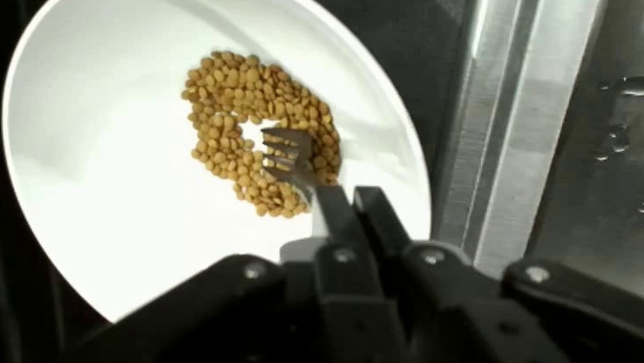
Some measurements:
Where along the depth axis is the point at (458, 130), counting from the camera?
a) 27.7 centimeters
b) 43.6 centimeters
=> a) 27.7 centimeters
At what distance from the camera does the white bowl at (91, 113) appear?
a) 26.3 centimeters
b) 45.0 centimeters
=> a) 26.3 centimeters
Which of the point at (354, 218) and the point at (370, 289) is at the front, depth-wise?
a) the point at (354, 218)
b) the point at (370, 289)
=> b) the point at (370, 289)
